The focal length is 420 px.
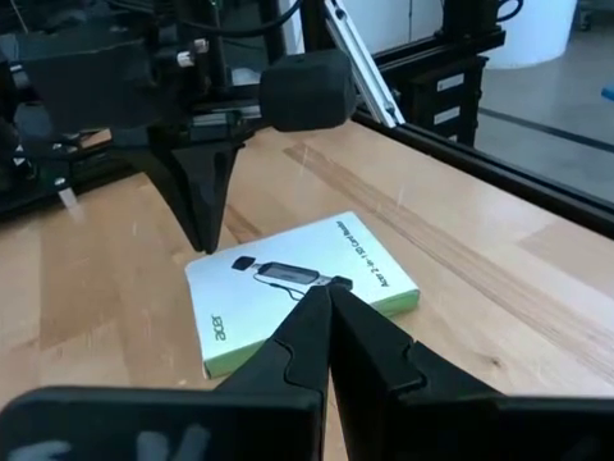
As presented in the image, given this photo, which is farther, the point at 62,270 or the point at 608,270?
the point at 62,270

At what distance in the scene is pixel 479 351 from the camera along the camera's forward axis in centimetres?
20.6

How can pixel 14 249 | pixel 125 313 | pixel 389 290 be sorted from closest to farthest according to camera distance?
pixel 389 290 < pixel 125 313 < pixel 14 249

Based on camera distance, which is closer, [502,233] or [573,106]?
[502,233]

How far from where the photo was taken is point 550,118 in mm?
2086

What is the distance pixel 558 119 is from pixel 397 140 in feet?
6.66

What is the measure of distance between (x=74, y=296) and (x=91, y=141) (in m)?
0.25

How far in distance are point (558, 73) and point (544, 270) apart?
9.221 ft

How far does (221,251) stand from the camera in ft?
0.89

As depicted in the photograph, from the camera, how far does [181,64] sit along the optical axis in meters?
0.17

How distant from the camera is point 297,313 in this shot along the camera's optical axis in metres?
0.09

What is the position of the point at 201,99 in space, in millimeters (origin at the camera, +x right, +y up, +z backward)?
(-53, 66, -206)

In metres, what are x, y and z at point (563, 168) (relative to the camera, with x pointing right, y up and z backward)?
(1.028, 0.250, -1.734)

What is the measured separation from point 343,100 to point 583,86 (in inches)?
105.93

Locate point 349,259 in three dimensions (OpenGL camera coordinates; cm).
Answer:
(2.5, -1.7, -24.8)

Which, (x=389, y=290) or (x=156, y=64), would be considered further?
(x=389, y=290)

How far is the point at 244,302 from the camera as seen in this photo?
22.9 cm

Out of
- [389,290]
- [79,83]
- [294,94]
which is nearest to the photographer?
[79,83]

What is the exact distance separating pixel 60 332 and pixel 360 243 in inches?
7.70

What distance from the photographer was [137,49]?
5.71 inches

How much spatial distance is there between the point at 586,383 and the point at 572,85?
268.6 centimetres

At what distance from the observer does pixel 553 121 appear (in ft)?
6.75

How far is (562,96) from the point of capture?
7.410 feet
